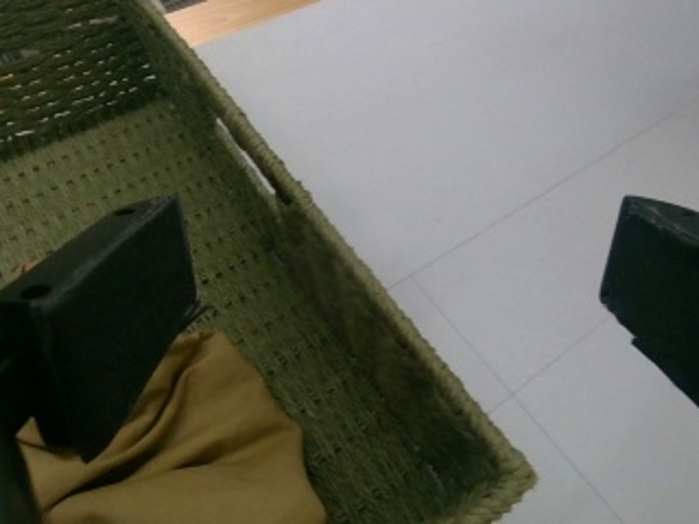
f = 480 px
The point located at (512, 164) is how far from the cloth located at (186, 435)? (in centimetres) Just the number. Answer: 27.9
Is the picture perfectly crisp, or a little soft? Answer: A little soft.
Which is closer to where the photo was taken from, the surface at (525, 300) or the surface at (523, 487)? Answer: surface at (523, 487)
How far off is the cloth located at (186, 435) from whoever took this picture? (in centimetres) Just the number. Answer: 23.3
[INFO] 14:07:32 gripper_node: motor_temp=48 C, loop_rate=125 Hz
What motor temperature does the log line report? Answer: 48 C
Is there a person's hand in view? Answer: No, there isn't.
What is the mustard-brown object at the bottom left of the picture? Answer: It is a piece of folded or crumpled fabric.
